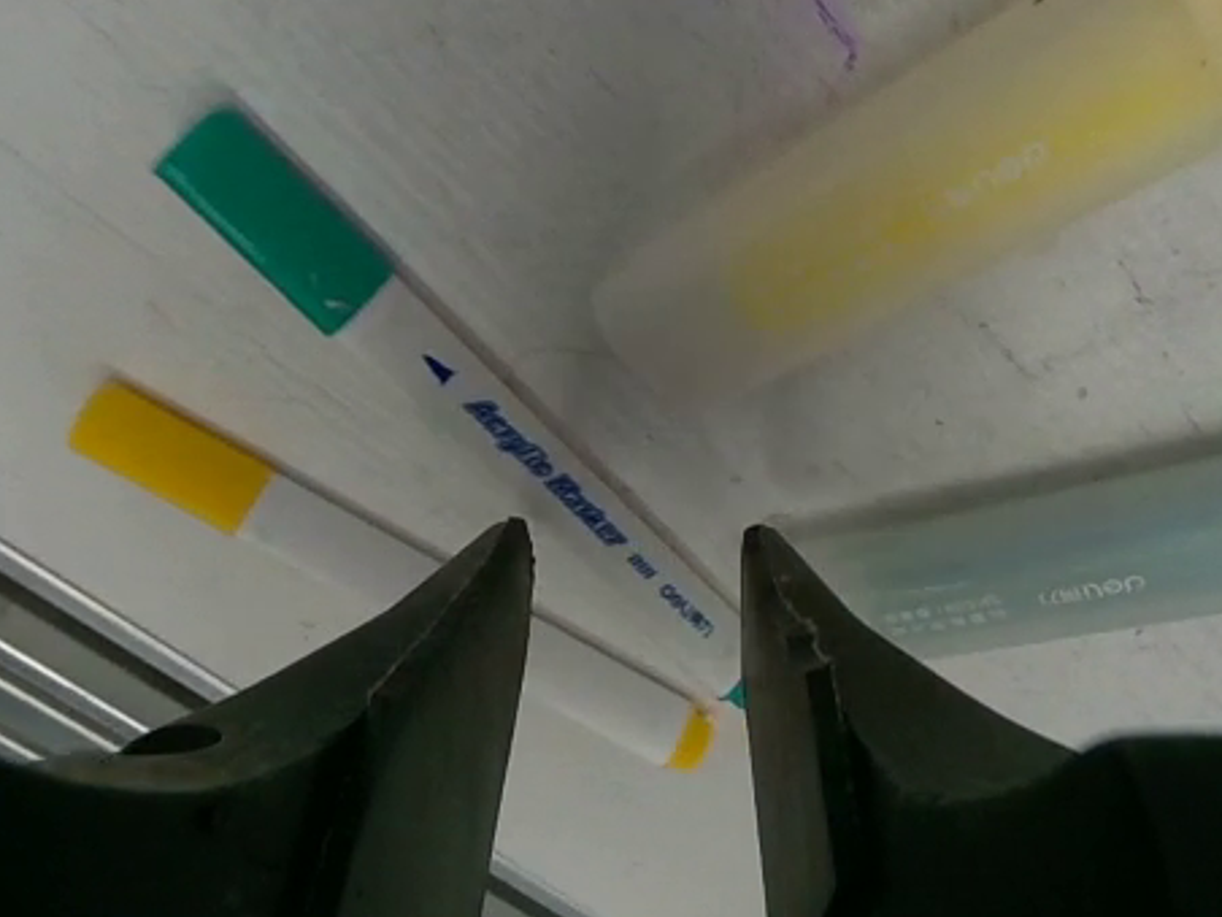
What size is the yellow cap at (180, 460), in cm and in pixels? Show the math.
Physical size ≈ 3.0 cm
Edges: (85, 409), (254, 501)
Size in pixels = √((254 - 85)² + (501 - 409)²) = 192 px
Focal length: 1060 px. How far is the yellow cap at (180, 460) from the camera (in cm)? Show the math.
Depth = focal length × physical size / size in pixels = 1060 × 3.0 / 192 = 16.6 cm
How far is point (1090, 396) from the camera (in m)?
0.14
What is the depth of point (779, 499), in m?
0.16
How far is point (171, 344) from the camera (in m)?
0.17
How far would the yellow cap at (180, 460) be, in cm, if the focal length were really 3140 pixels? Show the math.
Depth = focal length × physical size / size in pixels = 3140 × 3.0 / 192 = 49.1 cm
